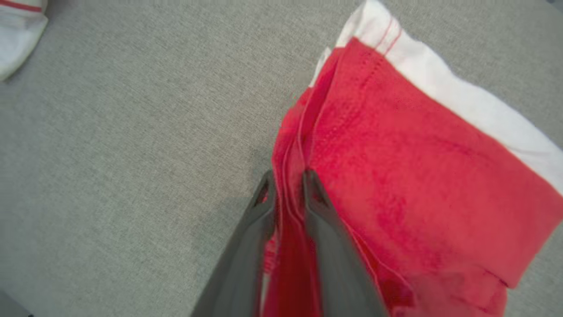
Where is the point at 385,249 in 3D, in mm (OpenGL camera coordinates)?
(70, -63, -145)

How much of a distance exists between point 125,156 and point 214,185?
6.8 centimetres

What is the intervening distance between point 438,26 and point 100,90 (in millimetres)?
252

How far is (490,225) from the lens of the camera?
14.8 cm

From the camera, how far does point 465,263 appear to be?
5.63 inches

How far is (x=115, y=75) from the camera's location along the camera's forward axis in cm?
15.2

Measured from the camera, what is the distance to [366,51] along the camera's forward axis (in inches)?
5.92

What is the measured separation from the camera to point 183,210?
149 mm

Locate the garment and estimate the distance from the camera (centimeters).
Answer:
[396, 175], 14.8 centimeters

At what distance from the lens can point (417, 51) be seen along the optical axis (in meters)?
0.15

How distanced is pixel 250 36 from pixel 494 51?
0.18 meters

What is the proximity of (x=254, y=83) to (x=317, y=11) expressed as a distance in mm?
69

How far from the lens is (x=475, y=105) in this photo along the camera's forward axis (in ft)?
0.50

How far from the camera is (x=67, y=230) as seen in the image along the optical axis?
15.5 cm

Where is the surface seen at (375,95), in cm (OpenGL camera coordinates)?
(6.4, 4.3, -14.7)
